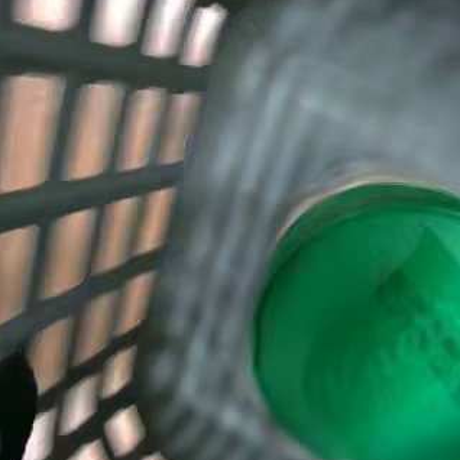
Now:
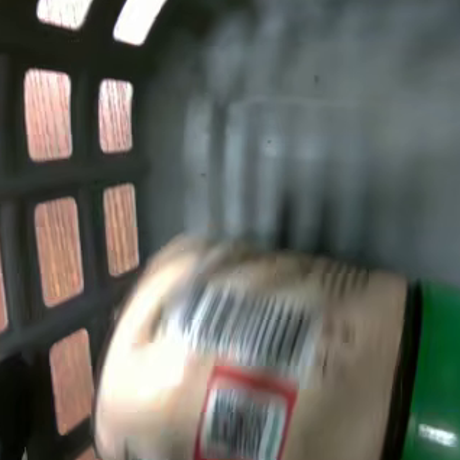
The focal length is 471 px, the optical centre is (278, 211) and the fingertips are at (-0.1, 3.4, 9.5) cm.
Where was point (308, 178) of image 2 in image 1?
[331, 134]
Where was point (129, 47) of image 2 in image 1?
out of view
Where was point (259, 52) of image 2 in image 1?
[321, 23]
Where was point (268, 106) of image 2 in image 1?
[313, 67]
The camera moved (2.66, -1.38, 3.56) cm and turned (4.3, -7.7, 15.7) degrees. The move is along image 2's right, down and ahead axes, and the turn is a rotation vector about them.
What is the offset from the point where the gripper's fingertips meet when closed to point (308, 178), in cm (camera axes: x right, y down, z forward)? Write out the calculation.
Match in image 1: (331, 134)
Lens distortion: small
With the camera's turn undone = (331, 134) rotated by (-4.3, 7.7, -15.7) degrees = (376, 148)
Shift in x = 376 - 308 = 68 px
Pixels from centre = 376 - 278 = 98 px
Depth = (focal length × move right - pixels from centre × move ahead) / shift = (471 × 2.66 - 98 × 3.56) / 68 = (1252.86 - 348.88) / 68 = 903.98 / 68 = 13.3 cm
Right of the camera = (x - centre x) × depth / focal length = (308 - 278) × 13.3 / 471 = 0.8 cm
Down from the camera = (y - centre y) × depth / focal length = (178 - 211) × 13.3 / 471 = -0.9 cm
Offset = (right, down, depth) - fingertips = (0.8, -0.9, 13.3) - (-0.1, 3.4, 9.5) = (0.9, -4.3, 3.8) cm
Between the fingers? no
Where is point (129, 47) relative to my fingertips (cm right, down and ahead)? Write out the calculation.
Match in image 1: out of view, so can't triangulate
Estimated depth ≈ 12.4 cm
Right of the camera = (x - centre x) × depth / focal length = (129 - 278) × 12.4 / 471 = -3.9 cm
Down from the camera = (y - centre y) × depth / focal length = (47 - 211) × 12.4 / 471 = -4.3 cm
Offset = (right, down, depth) - fingertips = (-3.9, -4.3, 12.4) - (-0.1, 3.4, 9.5) = (-3.8, -7.7, 2.9) cm
Between the fingers? no
